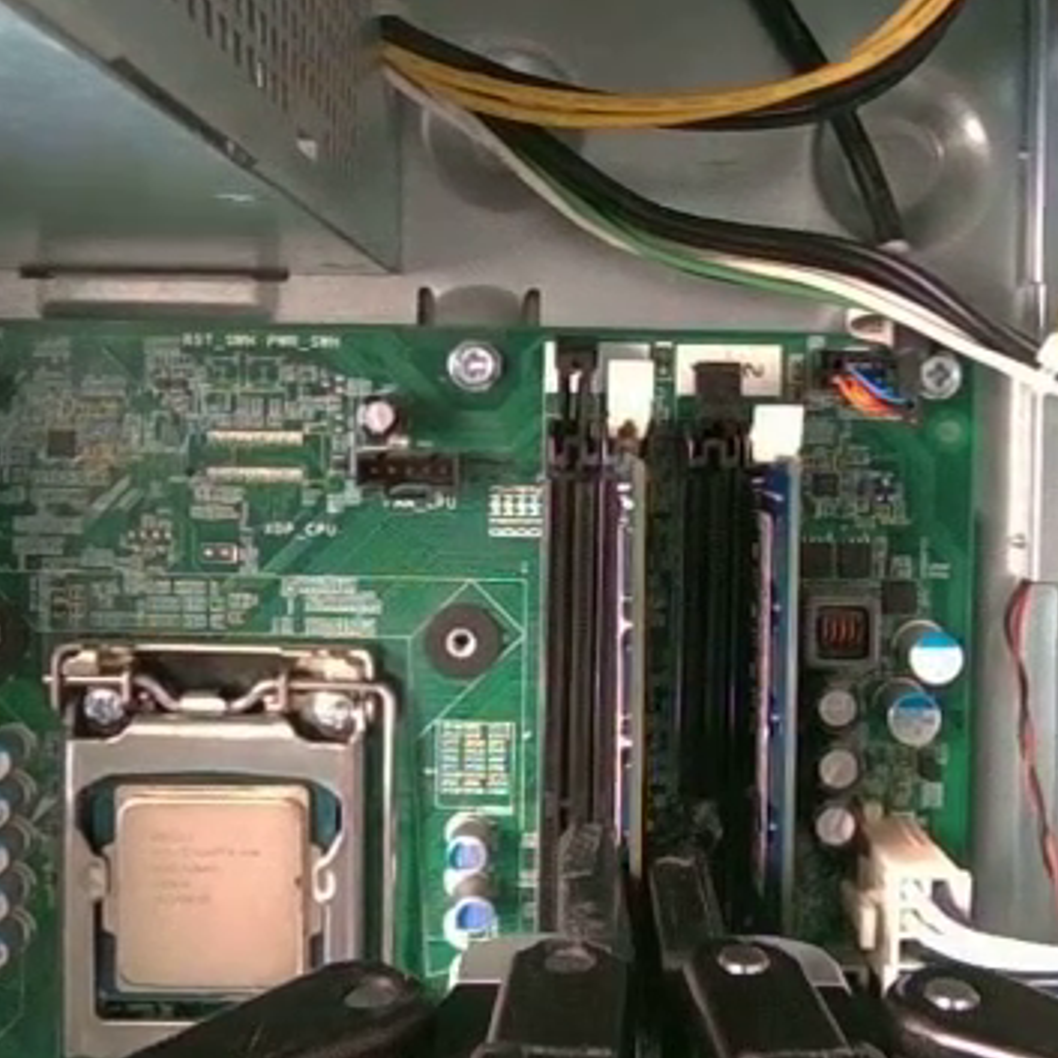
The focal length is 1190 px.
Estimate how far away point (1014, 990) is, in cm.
10.2
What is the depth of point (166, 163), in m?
0.101
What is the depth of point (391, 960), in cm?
18.3
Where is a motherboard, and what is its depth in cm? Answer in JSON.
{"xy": [88, 681], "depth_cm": 18.4}
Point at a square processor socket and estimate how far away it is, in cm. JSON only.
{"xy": [208, 906], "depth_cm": 18.1}
